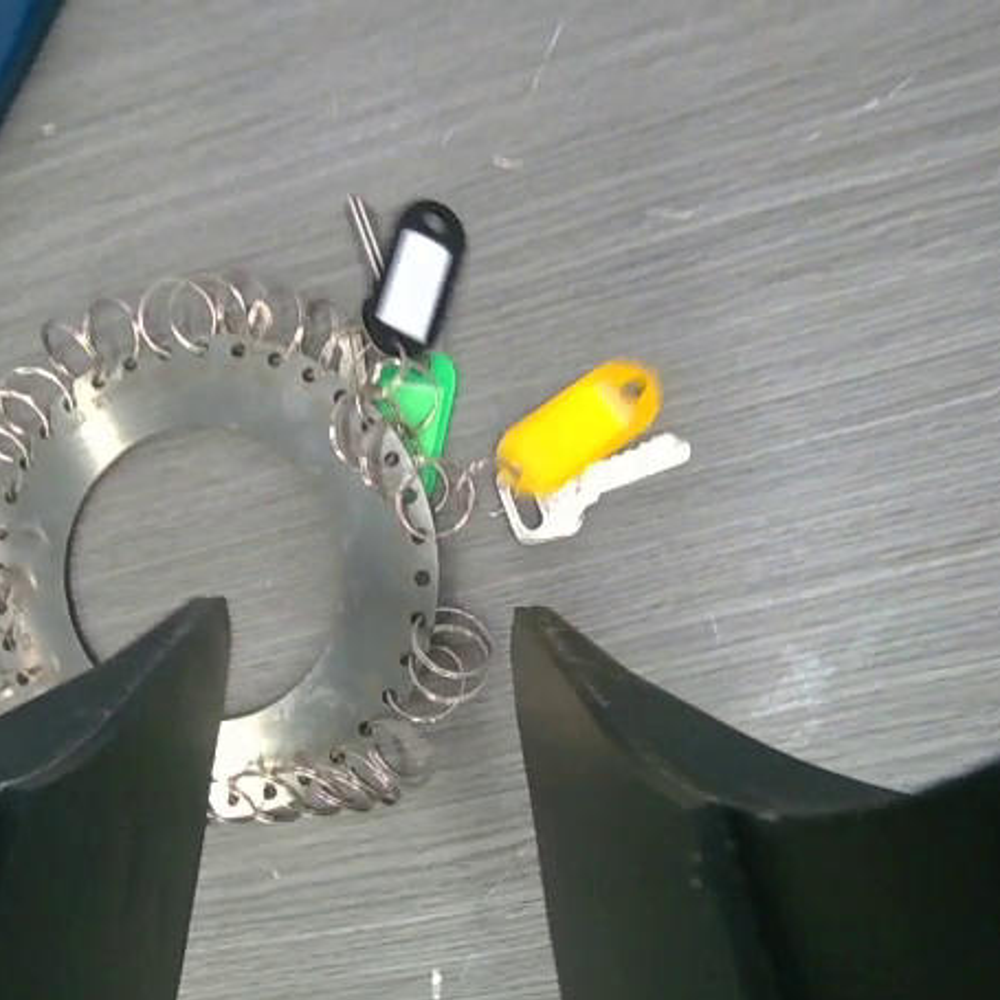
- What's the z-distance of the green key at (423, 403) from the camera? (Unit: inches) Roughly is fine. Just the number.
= 9
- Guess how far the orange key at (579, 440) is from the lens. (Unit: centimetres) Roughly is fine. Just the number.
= 23
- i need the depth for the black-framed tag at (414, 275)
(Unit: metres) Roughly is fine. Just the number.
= 0.24
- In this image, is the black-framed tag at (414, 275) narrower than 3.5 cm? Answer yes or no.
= Yes
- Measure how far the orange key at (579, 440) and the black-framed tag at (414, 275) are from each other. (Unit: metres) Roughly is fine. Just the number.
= 0.06
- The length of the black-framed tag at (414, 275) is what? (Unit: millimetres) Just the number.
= 44
